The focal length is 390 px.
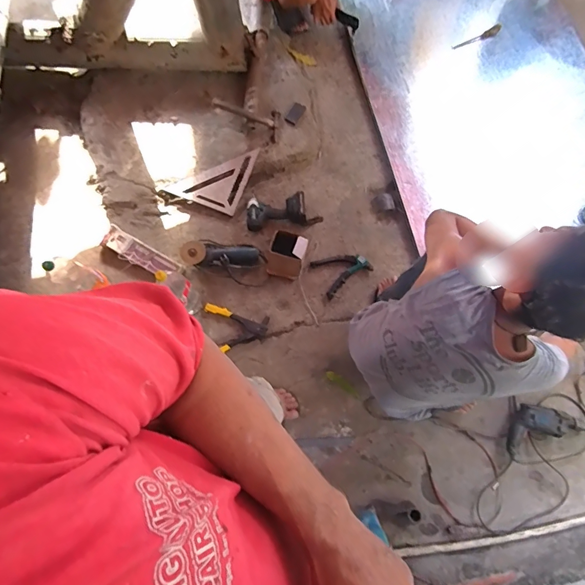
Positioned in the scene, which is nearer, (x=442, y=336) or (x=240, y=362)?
(x=442, y=336)

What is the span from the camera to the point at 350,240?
1.636m

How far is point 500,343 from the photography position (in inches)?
33.74

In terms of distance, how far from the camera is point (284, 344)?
4.857 feet

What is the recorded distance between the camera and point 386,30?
6.499 feet

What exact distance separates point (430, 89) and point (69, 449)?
2.208 meters

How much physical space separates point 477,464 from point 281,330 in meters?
0.864

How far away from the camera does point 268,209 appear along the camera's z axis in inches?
62.51

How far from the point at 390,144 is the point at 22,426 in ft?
6.020

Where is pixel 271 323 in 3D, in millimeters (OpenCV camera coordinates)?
(-79, 117, 1487)

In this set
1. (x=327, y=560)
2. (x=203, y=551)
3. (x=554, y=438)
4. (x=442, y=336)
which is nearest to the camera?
(x=203, y=551)

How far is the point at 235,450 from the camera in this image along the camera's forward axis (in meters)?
0.341

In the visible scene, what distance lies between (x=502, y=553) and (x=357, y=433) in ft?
2.069

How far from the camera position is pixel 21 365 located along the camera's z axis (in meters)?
0.159

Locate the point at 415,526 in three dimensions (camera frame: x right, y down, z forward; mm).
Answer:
(427, 812, 1350)

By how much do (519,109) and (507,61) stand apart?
287 millimetres

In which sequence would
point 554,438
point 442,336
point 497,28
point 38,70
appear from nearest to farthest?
point 442,336, point 554,438, point 38,70, point 497,28

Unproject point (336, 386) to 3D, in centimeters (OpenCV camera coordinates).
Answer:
(16.2, 34.6, 142.7)

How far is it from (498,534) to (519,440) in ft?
1.097

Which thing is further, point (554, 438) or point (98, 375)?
point (554, 438)

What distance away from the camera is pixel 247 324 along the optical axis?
147.0 centimetres

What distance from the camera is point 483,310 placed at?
0.835 metres

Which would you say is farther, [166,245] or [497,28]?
[497,28]
